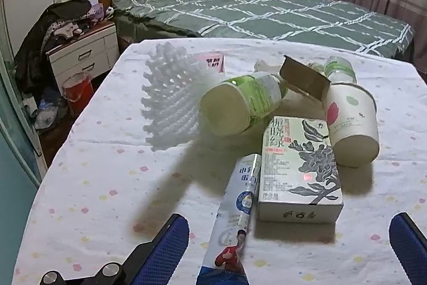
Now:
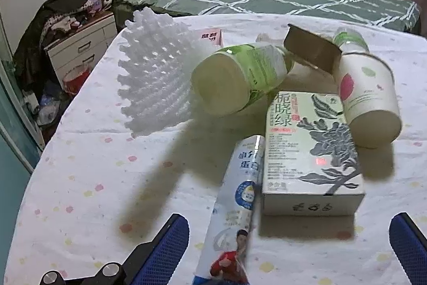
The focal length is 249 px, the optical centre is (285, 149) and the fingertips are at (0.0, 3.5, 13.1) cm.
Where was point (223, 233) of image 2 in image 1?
[226, 232]
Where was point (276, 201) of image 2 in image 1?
[269, 208]
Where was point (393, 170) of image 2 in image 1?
[371, 186]
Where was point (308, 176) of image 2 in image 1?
[296, 188]
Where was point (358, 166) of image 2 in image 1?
[338, 182]
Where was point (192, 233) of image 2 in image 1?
[197, 235]
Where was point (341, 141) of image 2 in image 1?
[325, 161]
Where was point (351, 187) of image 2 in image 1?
[332, 198]
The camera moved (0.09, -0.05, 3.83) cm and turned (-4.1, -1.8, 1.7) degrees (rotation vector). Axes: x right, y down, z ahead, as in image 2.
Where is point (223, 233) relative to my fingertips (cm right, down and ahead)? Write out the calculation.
Match in image 1: (226, 232)
Lens distortion: small
Without the rotation = (226, 232) rotated by (4.1, 1.8, -1.7) degrees = (238, 214)
Parallax in y = 214 − 233 = -19 px
Pixels from centre = 214 − 149 = 65 px
Depth = (focal length × move down − pixels from centre × move ahead) / parallax = (249 × (-0.05) − 65 × 3.83) / (-19) = (-12.45 − 248.95) / (-19) = -261.4 / (-19) = 13.8 cm
Right of the camera ≈ -3.6 cm
Down from the camera ≈ 5.0 cm
Offset = (right, down, depth) − fingertips = (-3.6, 5.0, 13.8) − (0.0, 3.5, 13.1) = (-3.6, 1.5, 0.7) cm
Is that point where the fingertips would close? maybe
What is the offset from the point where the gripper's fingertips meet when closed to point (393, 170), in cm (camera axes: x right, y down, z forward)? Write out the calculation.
Match in image 1: (371, 186)
Lens distortion: too large to triangulate
Estimated depth ≈ 22.2 cm
Right of the camera ≈ 10.3 cm
Down from the camera ≈ 2.0 cm
Offset = (right, down, depth) − fingertips = (10.3, 2.0, 22.2) − (0.0, 3.5, 13.1) = (10.3, -1.5, 9.1) cm
Is that point where the fingertips would close? no
